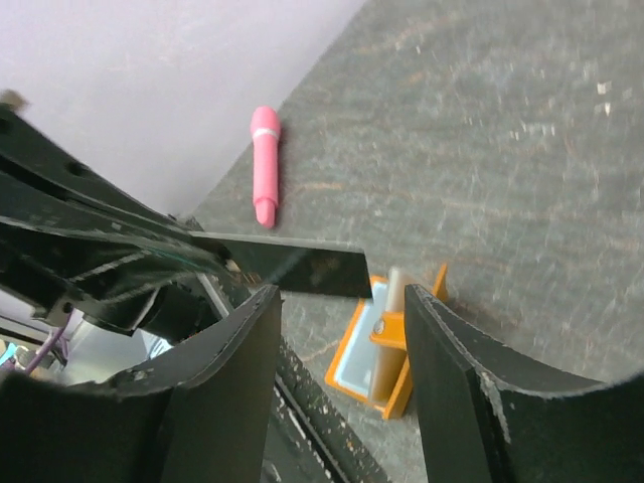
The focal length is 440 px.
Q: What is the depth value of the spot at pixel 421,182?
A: About 43.1 cm
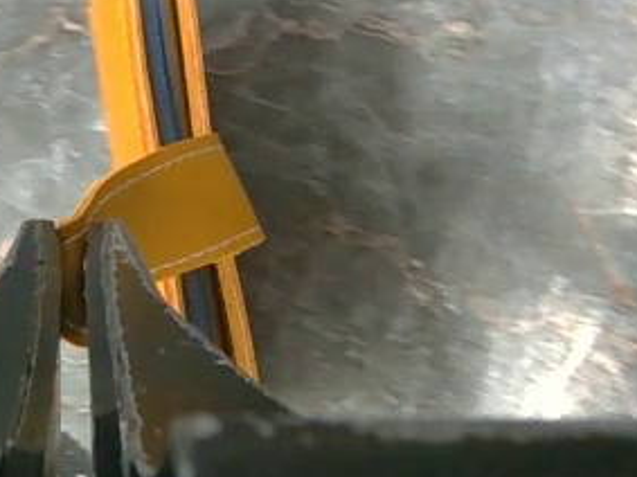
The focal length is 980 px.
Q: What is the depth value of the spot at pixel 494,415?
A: About 20.4 cm
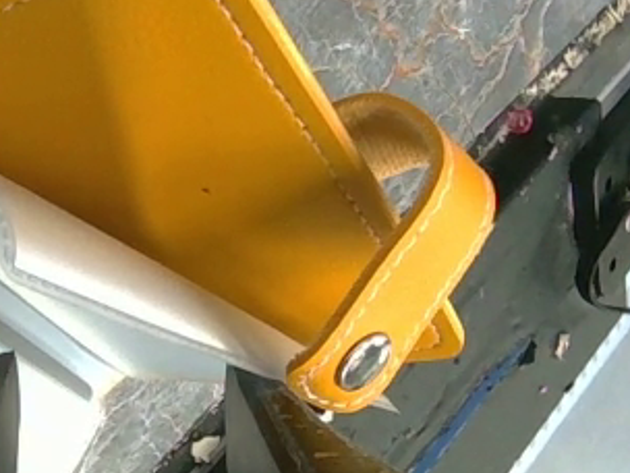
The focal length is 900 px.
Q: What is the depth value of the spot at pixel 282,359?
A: About 13.8 cm
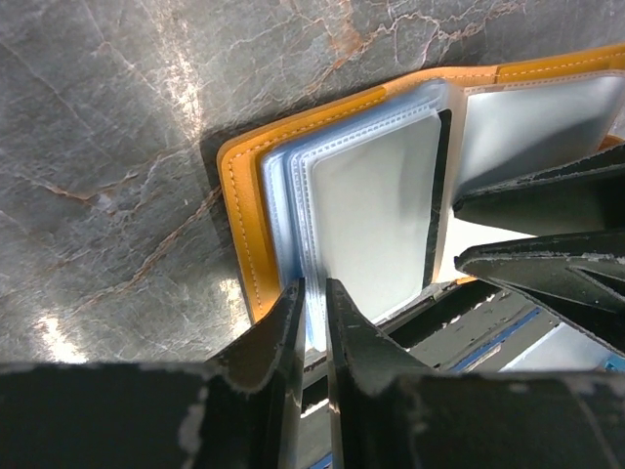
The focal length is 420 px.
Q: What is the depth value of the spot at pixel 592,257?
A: About 12.9 cm
